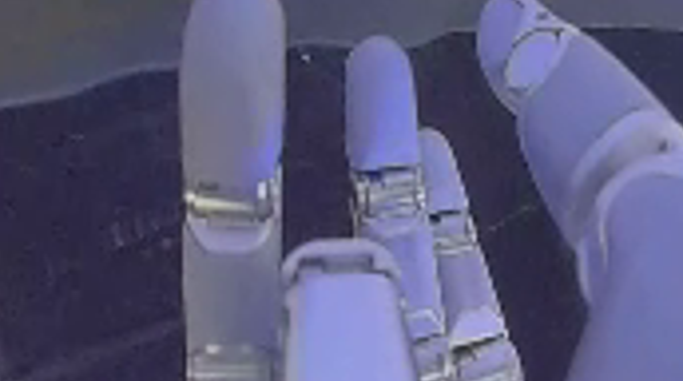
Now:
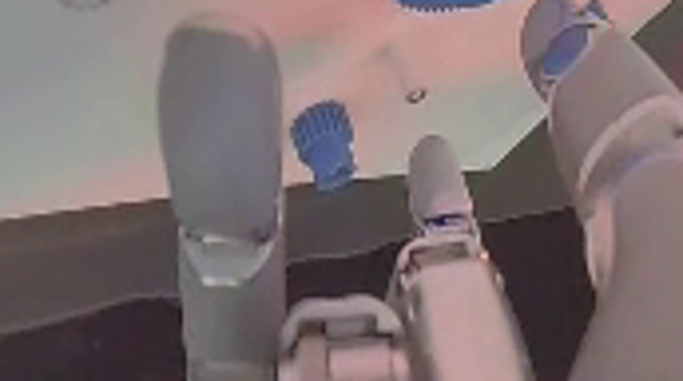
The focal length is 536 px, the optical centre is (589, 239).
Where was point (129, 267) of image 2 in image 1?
[315, 7]
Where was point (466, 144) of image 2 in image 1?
out of view
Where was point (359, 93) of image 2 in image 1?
out of view
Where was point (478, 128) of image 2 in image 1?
out of view
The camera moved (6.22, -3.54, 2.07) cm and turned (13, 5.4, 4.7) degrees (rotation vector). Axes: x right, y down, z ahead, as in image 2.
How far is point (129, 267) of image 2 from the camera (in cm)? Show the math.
Match in image 1: (315, 7)
Lens distortion: too large to triangulate
Estimated depth ≈ 18.5 cm
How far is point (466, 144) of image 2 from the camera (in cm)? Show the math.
Match in image 1: out of view, so can't triangulate
Estimated depth ≈ 29.9 cm
